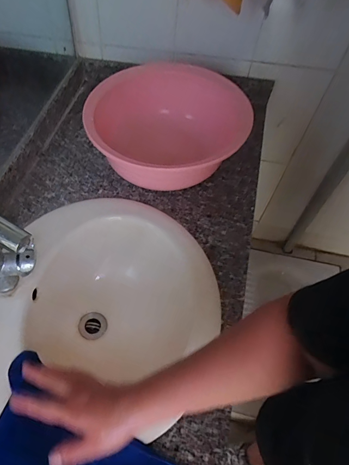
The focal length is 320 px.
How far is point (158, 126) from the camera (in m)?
0.669
